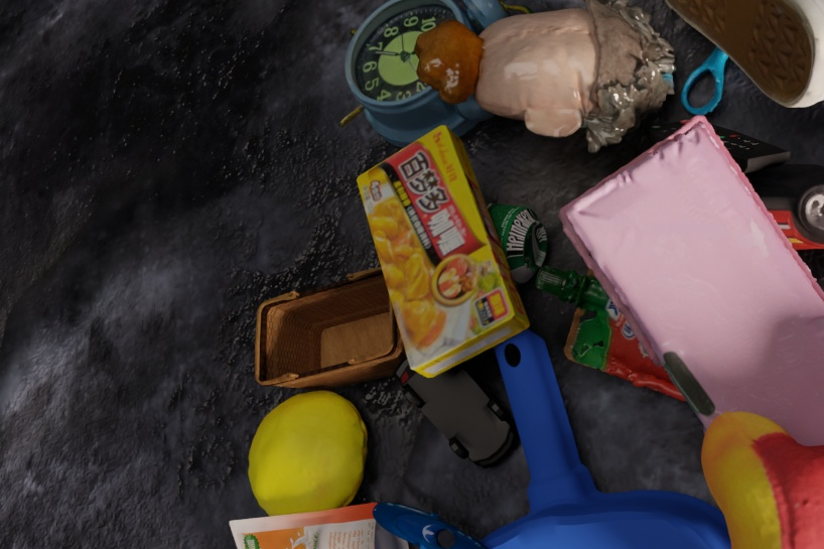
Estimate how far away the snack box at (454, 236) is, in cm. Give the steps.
Endpoints: (398, 151), (474, 356)
True size: about 14.0 cm
Apparent size = sqrt((474 - 398)^2 + (356 - 151)^2) = 219 px
Focal length: about 920 px
Depth = focal length * true size / apparent size = 920 * 14.0 / 219 = 58.8 cm
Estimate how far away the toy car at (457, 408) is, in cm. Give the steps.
Endpoints: (406, 362), (494, 465)
True size: about 8.8 cm
Apparent size = sqrt((494 - 406)^2 + (465 - 362)^2) = 135 px
Depth = focal length * true size / apparent size = 920 * 8.8 / 135 = 60.0 cm
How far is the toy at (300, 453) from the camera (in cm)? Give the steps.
Endpoints: (307, 392), (307, 512)
True size: about 8.4 cm
Apparent size = 512 - 392 = 120 px
Depth = focal length * true size / apparent size = 920 * 8.4 / 120 = 64.4 cm
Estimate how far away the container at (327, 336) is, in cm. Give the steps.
Endpoints: (254, 336), (400, 337)
True size: about 10.2 cm
Apparent size = sqrt((400 - 254)^2 + (337 - 336)^2) = 146 px
Depth = focal length * true size / apparent size = 920 * 10.2 / 146 = 64.3 cm
